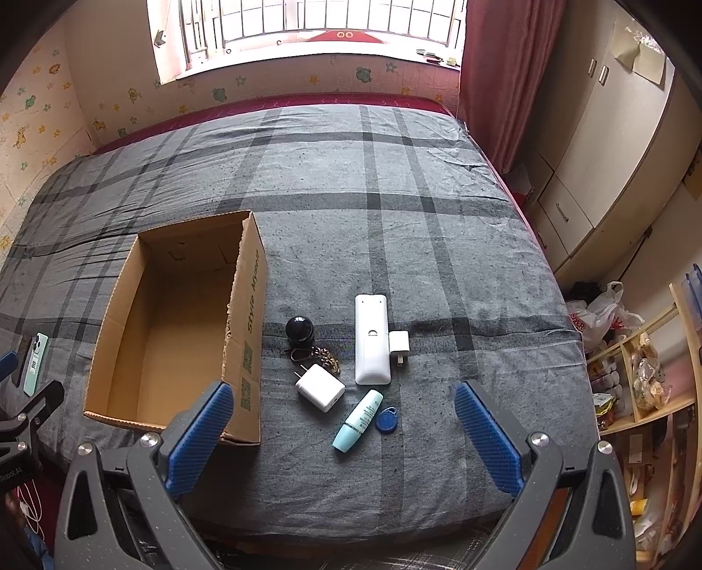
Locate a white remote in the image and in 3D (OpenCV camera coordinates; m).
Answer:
[372, 340], at (0.035, 0.049, 0.365)

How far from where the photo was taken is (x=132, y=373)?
0.312 m

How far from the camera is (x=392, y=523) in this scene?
250 millimetres

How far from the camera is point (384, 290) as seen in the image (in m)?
0.421

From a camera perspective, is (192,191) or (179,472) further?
(192,191)

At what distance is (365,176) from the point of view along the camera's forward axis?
0.576 metres

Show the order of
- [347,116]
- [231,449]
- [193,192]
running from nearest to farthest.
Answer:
[231,449] → [193,192] → [347,116]

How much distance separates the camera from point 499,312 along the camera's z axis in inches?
15.71

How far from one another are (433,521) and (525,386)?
0.770ft

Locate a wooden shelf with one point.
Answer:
(662, 411)

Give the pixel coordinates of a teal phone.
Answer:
[34,364]

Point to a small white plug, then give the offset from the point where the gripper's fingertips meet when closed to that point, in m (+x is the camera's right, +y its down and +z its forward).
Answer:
(399, 344), offset (0.071, 0.018, 0.227)

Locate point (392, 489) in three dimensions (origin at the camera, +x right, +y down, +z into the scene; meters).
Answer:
(0.056, 0.227, 0.271)

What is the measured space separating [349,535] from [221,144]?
969mm

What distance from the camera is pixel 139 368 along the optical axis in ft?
1.092

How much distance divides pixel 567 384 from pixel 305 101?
1.294 m

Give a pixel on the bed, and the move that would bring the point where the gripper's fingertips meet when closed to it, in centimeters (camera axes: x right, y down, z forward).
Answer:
[395, 197], offset (10.4, -26.2, 41.0)

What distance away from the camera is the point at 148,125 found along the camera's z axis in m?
0.962

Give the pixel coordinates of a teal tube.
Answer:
(358,420)

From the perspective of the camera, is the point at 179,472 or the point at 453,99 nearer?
the point at 179,472

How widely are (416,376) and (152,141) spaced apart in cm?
119.3

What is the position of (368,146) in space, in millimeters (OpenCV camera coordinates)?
(62, -431, 648)

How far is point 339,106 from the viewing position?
75.8 centimetres
